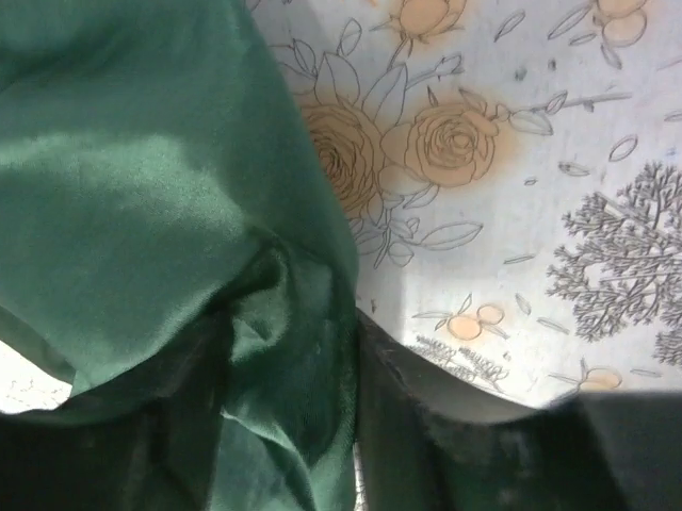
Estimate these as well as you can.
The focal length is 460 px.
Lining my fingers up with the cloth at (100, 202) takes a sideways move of 0.06 meters to the left.
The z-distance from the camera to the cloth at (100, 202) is 0.14 meters.
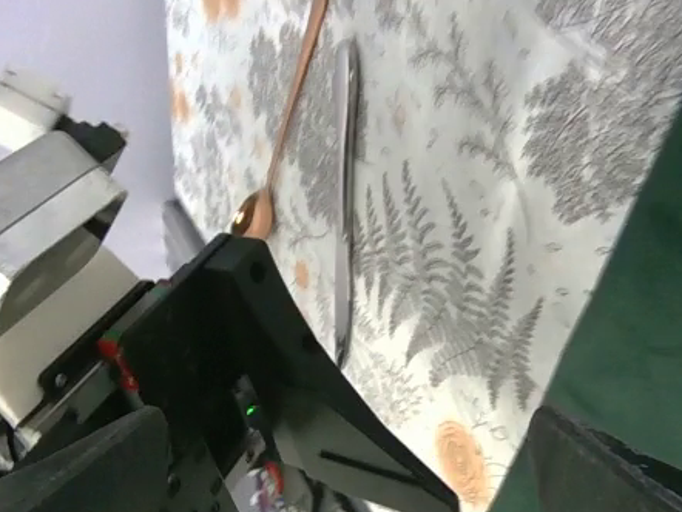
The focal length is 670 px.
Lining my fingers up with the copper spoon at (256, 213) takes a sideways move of 0.06 meters to the left.
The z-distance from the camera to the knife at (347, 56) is 0.31 meters.
